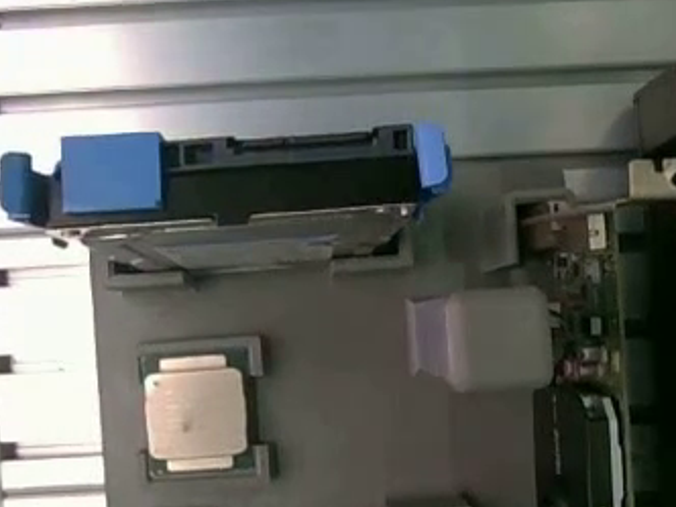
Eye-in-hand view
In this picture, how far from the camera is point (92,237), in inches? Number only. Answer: 8.9
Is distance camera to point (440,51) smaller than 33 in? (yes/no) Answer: yes
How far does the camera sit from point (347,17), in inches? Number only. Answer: 15.1
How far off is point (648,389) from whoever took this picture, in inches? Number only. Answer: 14.4
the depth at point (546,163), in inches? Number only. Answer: 15.0
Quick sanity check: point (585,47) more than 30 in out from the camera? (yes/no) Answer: no
